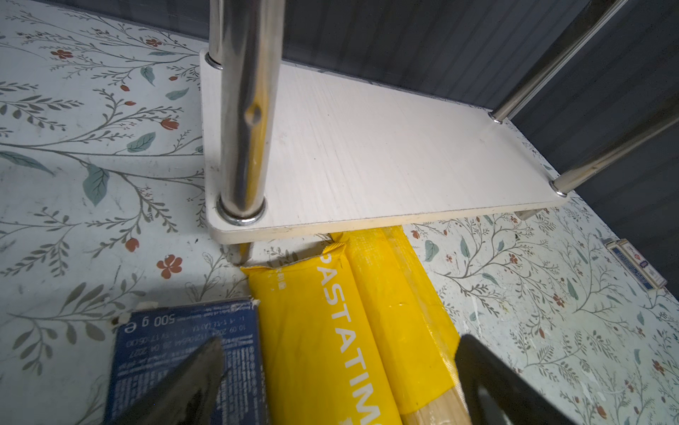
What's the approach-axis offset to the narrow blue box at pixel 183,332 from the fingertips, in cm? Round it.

3 centimetres.

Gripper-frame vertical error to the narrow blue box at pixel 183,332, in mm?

28 millimetres down.

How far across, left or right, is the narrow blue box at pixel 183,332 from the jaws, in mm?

87 millimetres to the left.

